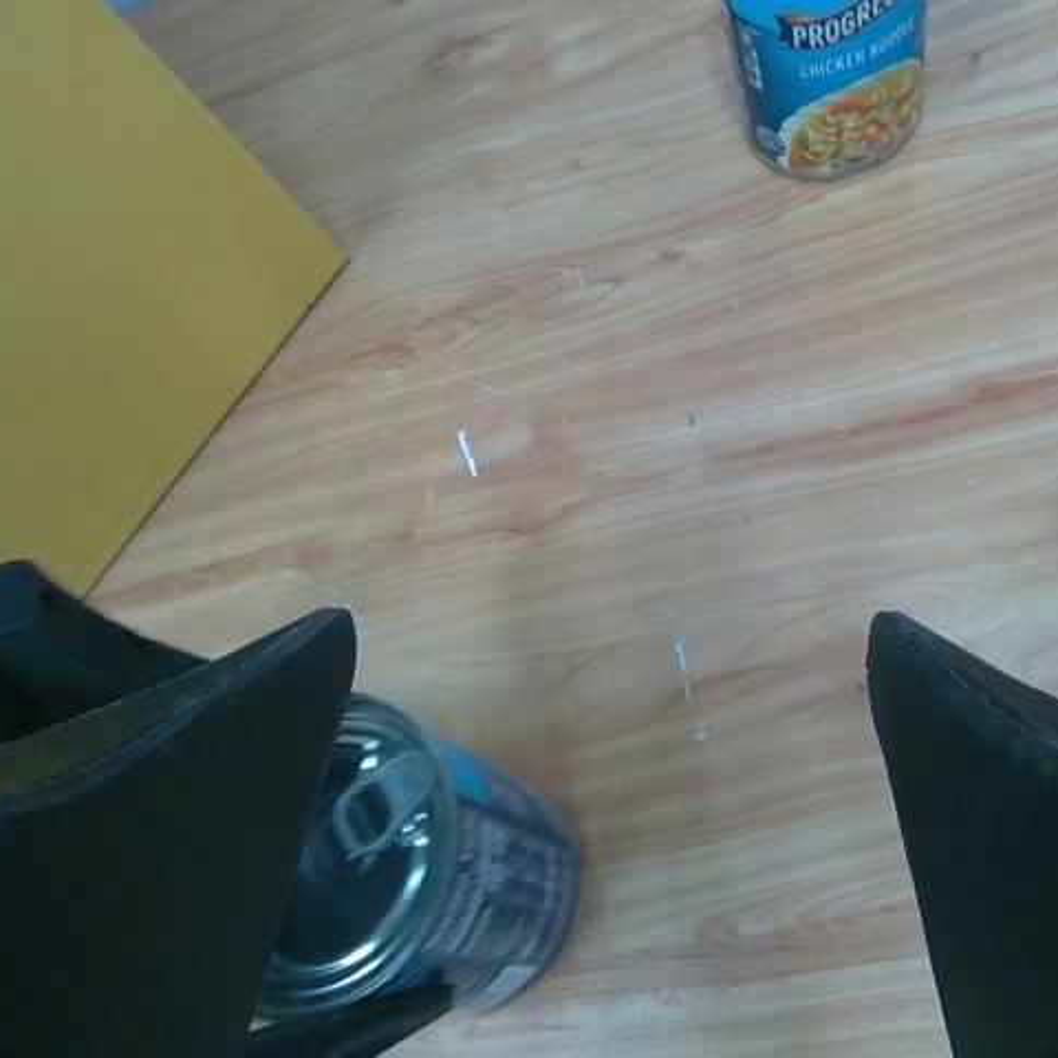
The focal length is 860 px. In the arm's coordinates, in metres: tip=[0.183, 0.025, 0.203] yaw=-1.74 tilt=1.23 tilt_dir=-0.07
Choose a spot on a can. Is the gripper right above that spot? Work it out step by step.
Can: pixel (829, 67)
Spot straight below the gripper: (757, 745)
Gap right in the picture ≈ 0.049 m
Gap up in the picture ≈ 0.254 m
Picture right, in the arm's axes = (cos(yaw), sin(yaw)) = (cos(-1.74), sin(-1.74)) = (-0.168, -0.986)
Picture up, in the arm's axes = (-sin(yaw), cos(yaw)) = (0.986, -0.168)
Move = gap right * picture right + gap up * picture up = 0.049 * (-0.168, -0.986) + 0.254 * (0.986, -0.168) = (0.242, -0.091) m
Target = tip + move = (0.183, 0.025) + (0.242, -0.091) = (0.425, -0.066) m
Distance to move = sqrt(0.242^2 + (-0.091)^2) = 0.259 m
Lined up (within 0.02 m)? 0.259 >= 0.02, so no
